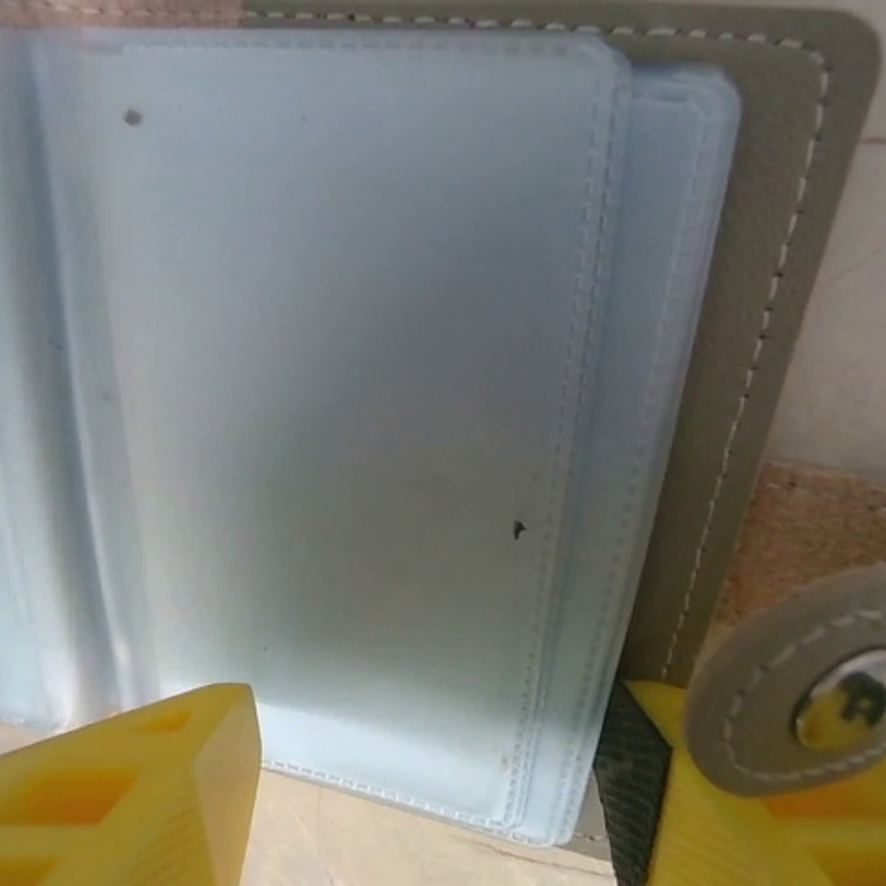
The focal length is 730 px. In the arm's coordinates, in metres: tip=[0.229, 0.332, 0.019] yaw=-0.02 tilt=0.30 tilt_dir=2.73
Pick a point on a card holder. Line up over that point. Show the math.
Card holder: at (292, 405)
Going straight down, the gripper lands at: (433, 709)
Gap right in the picture ~ -0.016 m
Gap up in the picture ~ 0.041 m
Picture right, in the arm's axes = (cos(yaw), sin(yaw)) = (cos(-0.02), sin(-0.02)) = (1.000, -0.020)
Picture up, in the arm's axes = (-sin(yaw), cos(yaw)) = (0.020, 1.000)
Move = gap right * picture right + gap up * picture up = -0.016 * (1.000, -0.020) + 0.041 * (0.020, 1.000) = (-0.015, 0.041) m
Goal = tip + move = (0.229, 0.332) + (-0.015, 0.041) = (0.214, 0.373) m
Length of the move = sqrt((-0.015)**2 + 0.041**2) = 0.044 m
Lined up before the move (within 0.02 m)? 0.044 >= 0.02, so no
